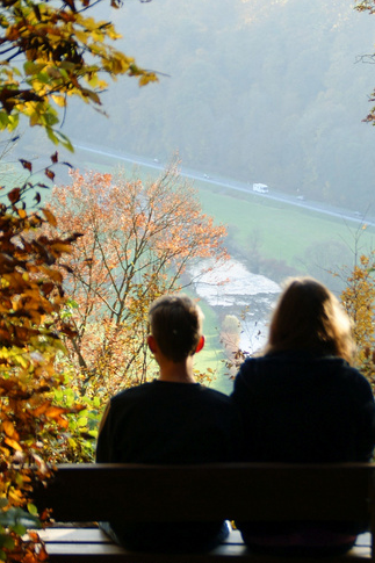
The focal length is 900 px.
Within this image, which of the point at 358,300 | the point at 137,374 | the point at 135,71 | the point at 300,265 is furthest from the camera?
the point at 300,265

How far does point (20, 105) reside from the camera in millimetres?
2289

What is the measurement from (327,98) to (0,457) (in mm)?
69351

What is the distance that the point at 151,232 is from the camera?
84.6 feet

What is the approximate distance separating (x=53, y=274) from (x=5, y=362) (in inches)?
13.2

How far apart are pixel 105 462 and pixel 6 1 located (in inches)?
59.9

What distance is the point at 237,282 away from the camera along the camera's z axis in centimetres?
5903

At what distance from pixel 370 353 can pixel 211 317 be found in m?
47.5

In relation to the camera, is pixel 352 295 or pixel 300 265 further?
pixel 300 265

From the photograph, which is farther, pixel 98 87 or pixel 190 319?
pixel 190 319

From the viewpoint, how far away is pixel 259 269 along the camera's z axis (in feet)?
198

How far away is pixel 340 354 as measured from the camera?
2.94 meters

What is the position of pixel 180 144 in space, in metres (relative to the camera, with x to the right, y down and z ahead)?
(-0.57, -11.20, 73.34)

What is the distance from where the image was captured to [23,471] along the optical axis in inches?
98.9

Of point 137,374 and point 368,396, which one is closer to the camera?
point 368,396

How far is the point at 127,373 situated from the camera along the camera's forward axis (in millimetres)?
19562

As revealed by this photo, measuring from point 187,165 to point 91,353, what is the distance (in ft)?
181

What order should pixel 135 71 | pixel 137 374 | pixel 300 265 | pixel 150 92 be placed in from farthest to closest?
pixel 150 92, pixel 300 265, pixel 137 374, pixel 135 71

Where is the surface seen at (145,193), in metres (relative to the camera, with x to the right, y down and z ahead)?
(-1.45, -3.08, 31.45)

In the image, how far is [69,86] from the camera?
236 cm

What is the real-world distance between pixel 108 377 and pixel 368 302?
508cm

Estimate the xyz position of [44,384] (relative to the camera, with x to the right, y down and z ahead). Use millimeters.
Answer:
(-372, 265, 2443)

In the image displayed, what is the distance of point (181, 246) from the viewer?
2780 centimetres
